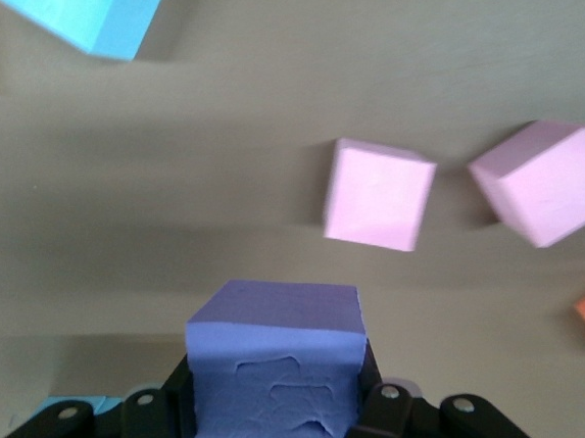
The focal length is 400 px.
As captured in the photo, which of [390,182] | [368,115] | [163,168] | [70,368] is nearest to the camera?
[390,182]

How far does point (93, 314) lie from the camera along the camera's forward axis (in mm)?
374

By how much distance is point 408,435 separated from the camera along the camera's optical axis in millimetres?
96

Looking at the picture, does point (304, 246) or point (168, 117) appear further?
point (304, 246)

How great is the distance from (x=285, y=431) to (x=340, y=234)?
15.7cm

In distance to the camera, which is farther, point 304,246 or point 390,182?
point 304,246

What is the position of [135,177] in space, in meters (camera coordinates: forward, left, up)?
(0.330, 0.130, 0.035)

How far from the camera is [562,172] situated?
9.86 inches

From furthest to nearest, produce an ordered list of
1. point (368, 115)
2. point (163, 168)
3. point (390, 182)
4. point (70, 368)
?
point (70, 368) > point (163, 168) > point (368, 115) > point (390, 182)

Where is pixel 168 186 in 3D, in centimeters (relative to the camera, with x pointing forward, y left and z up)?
(33.1, 10.2, 2.7)

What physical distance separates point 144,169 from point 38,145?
3.50 inches

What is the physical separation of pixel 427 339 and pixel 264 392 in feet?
0.892

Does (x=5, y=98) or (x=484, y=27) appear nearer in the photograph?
(x=484, y=27)

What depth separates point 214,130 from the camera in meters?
0.315

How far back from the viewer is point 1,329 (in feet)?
1.264

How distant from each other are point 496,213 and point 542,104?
9.1 centimetres

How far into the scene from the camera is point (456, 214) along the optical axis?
1.061ft

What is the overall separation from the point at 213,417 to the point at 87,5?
241 mm

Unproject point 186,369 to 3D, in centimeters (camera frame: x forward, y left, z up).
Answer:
(13.4, 3.5, -5.0)

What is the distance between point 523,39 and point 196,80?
9.68 inches

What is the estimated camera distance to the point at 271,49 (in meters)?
0.294

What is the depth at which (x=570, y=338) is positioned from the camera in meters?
0.352

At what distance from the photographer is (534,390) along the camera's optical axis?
37.1 centimetres
